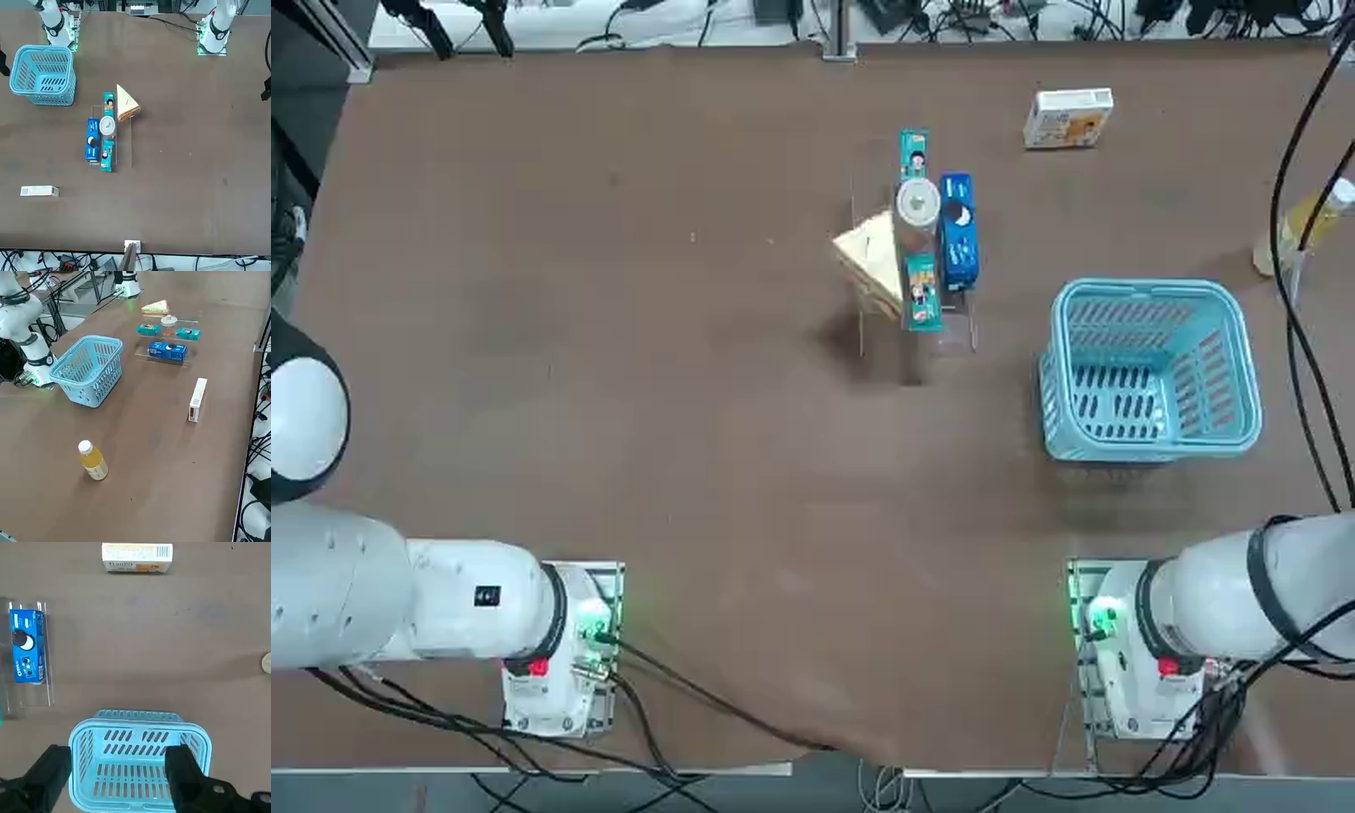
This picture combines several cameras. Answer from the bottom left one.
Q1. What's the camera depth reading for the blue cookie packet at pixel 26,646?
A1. 20.8 inches.

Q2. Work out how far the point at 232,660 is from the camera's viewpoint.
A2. 25.0 inches.

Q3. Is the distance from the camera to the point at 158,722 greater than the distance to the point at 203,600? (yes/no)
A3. No.

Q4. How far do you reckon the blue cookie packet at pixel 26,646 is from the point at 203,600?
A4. 18.6 inches.

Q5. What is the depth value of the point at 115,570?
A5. 22.2 inches.

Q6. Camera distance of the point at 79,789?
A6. 20.7 inches.

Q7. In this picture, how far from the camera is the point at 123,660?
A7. 24.7 inches.

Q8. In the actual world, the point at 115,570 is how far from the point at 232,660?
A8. 16.0 inches.

